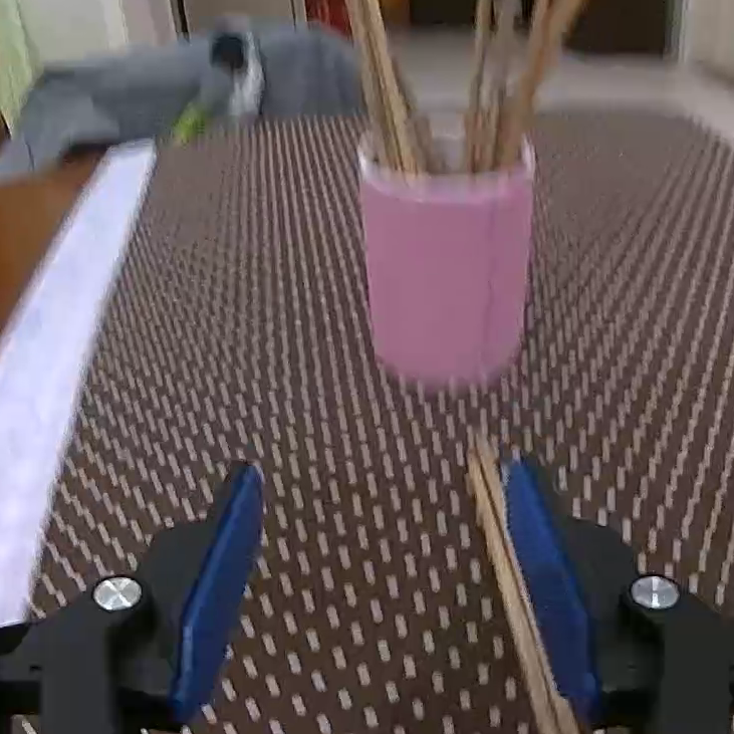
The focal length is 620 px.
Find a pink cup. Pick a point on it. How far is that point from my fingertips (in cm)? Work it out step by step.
Where the fingertips would meet: at (379, 478), depth ≈ 13.1 cm
Pink cup: at (445, 242), depth ≈ 26.4 cm
Ahead = object depth - fingertip depth = 26.4 - 13.1 = 13.3 cm
Right of the fingertips ≈ 2.8 cm
Down from the fingertips ≈ -6.7 cm
Straight-line distance = sqrt(ahead^2 + right^2 + down^2) = sqrt(13.3^2 + 2.8^2 + (-6.7)^2) = 15.2 cm
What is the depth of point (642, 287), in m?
0.38
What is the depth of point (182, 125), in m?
0.71
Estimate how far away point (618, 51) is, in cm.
350.0
